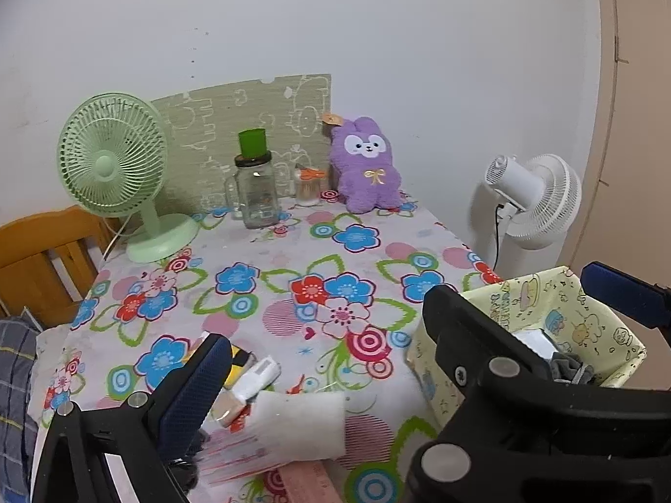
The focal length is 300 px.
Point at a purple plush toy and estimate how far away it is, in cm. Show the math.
Position in the image: (361, 153)
Edge pixels: (338, 172), (392, 158)
Apparent size = √((392 - 338)² + (172 - 158)²) = 56 px
Physical size ≈ 11.9 cm
Distance from the camera = focal length · physical size / apparent size = 300 · 11.9 / 56 = 63.8 cm
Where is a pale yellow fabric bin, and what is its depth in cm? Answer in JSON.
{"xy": [550, 300], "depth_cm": 30.8}
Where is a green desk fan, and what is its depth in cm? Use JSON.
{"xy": [111, 151], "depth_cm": 32.3}
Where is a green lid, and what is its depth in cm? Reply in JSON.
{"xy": [252, 140], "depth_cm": 49.3}
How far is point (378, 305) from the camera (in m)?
0.39
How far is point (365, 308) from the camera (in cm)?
38.9
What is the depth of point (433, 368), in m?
0.25
